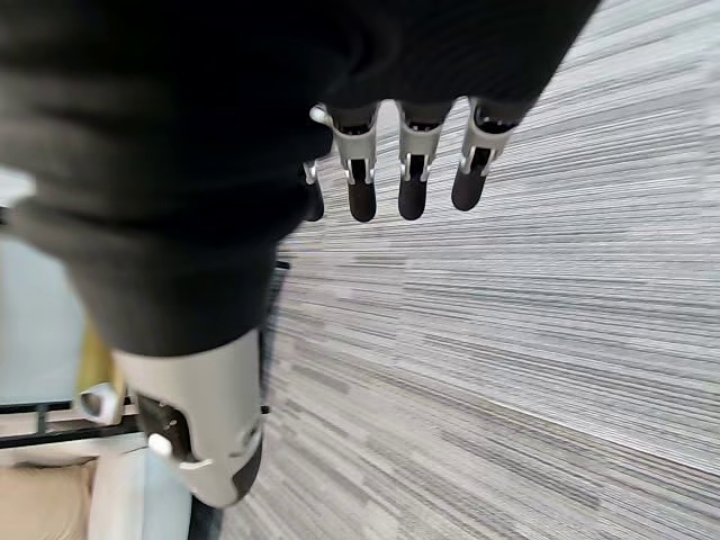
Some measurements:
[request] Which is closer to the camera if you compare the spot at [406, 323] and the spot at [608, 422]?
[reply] The spot at [608, 422]
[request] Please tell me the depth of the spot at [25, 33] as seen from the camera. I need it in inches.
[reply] About 1.4 in
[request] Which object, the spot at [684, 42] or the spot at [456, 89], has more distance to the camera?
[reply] The spot at [684, 42]
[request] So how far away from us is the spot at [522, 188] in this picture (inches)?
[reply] About 23.0 in
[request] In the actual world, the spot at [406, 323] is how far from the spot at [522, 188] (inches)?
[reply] About 12.8 in
